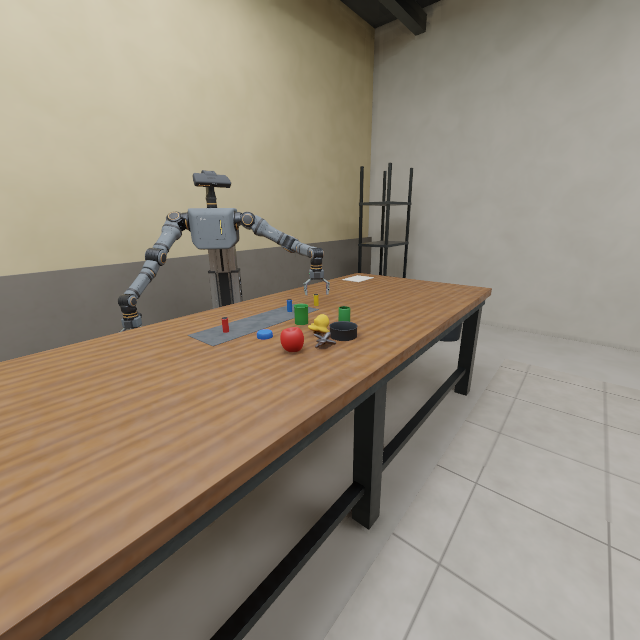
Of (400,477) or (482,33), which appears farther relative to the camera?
(482,33)

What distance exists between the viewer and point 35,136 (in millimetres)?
1788

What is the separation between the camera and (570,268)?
10.589 feet

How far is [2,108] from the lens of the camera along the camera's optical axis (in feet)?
5.489

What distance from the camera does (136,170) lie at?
2200 mm

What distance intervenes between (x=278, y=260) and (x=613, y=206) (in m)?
3.179

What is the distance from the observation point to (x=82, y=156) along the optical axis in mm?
1962

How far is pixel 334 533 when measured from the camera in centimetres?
135.3

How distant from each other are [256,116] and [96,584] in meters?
3.253

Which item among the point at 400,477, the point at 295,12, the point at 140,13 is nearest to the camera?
the point at 400,477

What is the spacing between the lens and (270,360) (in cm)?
113.1

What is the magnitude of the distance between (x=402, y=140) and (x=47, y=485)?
4.511 m

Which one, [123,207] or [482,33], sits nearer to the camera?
[123,207]

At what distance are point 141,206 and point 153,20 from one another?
1205mm

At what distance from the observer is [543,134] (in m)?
3.107

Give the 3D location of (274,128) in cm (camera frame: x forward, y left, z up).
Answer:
(301.4, 43.2, 181.9)

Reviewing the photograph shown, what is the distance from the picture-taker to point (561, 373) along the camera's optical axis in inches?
104.33

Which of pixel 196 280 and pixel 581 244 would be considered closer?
pixel 196 280

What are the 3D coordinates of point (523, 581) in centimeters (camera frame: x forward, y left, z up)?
(115.6, -74.1, -95.3)

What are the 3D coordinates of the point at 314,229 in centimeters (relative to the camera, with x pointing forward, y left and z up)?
(370.7, 6.4, 105.7)

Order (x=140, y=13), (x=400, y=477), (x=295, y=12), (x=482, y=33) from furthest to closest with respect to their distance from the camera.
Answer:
1. (x=482, y=33)
2. (x=295, y=12)
3. (x=140, y=13)
4. (x=400, y=477)

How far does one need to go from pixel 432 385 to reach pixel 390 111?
346.3 cm

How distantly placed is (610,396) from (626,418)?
0.951ft
